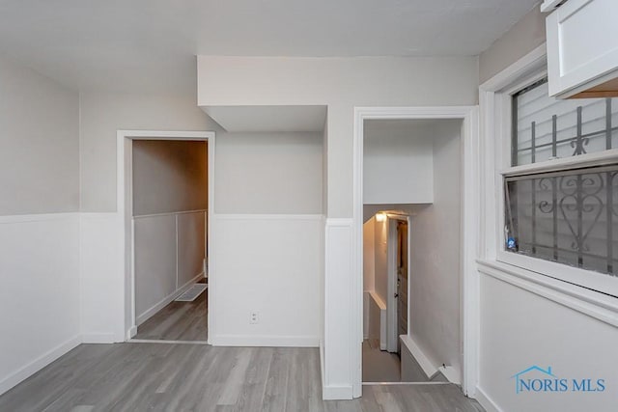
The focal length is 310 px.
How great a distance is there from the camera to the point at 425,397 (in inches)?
86.7

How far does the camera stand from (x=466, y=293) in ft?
7.14

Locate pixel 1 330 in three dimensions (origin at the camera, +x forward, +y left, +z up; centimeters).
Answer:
(223, 219, -89)

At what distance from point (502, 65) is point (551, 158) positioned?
0.67 m

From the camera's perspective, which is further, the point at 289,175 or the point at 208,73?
the point at 289,175

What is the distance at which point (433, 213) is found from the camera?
9.32 feet

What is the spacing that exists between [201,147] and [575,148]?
17.3 ft

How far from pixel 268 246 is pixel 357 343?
1.27m

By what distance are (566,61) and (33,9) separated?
7.99 feet

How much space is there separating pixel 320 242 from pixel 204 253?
3.75 metres

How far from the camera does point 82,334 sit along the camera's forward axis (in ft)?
9.98

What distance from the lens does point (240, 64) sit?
2.19 meters

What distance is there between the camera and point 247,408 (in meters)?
2.10

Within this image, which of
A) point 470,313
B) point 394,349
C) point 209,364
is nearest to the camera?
point 470,313

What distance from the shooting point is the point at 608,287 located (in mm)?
1278

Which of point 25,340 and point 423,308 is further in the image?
point 423,308

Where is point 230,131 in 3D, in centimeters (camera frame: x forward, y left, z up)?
(304, 76, 72)

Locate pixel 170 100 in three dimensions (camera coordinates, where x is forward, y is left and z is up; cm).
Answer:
(306, 135, 103)

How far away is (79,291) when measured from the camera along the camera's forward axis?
9.91 ft

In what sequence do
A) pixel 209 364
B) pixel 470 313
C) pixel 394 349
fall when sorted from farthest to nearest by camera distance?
pixel 394 349, pixel 209 364, pixel 470 313

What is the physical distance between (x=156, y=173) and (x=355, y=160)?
2.87 m

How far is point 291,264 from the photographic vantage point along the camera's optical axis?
3.08 m

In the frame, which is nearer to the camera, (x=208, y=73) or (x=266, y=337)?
(x=208, y=73)
